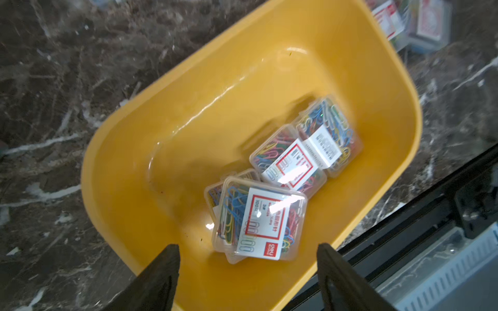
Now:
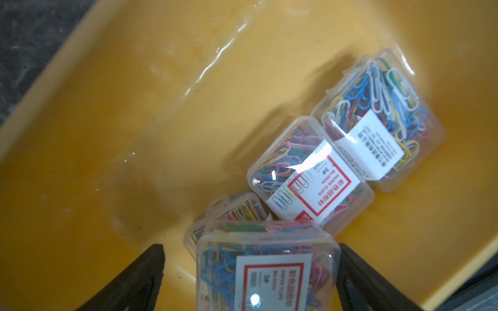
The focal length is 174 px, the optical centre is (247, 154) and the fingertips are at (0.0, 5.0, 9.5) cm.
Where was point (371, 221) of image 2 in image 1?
[325, 196]
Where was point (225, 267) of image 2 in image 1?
[238, 198]
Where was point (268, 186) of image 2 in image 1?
[262, 166]
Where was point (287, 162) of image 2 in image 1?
[276, 151]
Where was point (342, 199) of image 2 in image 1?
[308, 177]
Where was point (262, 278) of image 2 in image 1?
[261, 206]
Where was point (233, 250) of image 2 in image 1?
[243, 191]
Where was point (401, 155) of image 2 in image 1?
[340, 154]
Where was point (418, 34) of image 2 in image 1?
[346, 88]
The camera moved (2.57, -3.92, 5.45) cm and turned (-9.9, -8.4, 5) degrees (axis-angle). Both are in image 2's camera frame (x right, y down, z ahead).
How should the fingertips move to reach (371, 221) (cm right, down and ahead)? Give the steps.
Match in image 1: (325, 196)
Lens distortion: small
With the camera's turn undone = (325, 196) rotated by (9.9, 8.4, -5) degrees = (358, 159)
Parallax in y = 159 - 221 = -62 px
Pixels from centre = 159 - 154 = 5 px
Depth = (focal length * move down - pixels from centre * move ahead) / parallax = (174 * (-3.92) - 5 * 5.45) / (-62) = (-682.08 - 27.25) / (-62) = -709.33 / (-62) = 11.4 cm
Right of the camera ≈ 8.1 cm
Down from the camera ≈ 4.1 cm
From the fingertips = (right, down, depth) - fingertips = (8.1, 4.1, 11.4) - (0.0, 5.0, 9.5) = (8.1, -0.9, 1.9) cm
Would the fingertips close on that exact spot? no
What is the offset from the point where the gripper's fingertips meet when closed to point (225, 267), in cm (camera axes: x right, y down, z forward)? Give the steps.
Match in image 1: (238, 198)
Lens distortion: small
With the camera's turn undone = (238, 198) rotated by (9.9, 8.4, -5) degrees = (266, 167)
Parallax in y = 167 - 267 = -100 px
Pixels from centre = 167 - 154 = 13 px
Depth = (focal length * move down - pixels from centre * move ahead) / parallax = (174 * (-3.92) - 13 * 5.45) / (-100) = (-682.08 - 70.85) / (-100) = -752.93 / (-100) = 7.5 cm
Right of the camera ≈ -1.0 cm
Down from the camera ≈ 4.6 cm
From the fingertips = (right, down, depth) - fingertips = (-1.0, 4.6, 7.5) - (0.0, 5.0, 9.5) = (-1.0, -0.4, -2.0) cm
Would the fingertips close on that exact spot? maybe
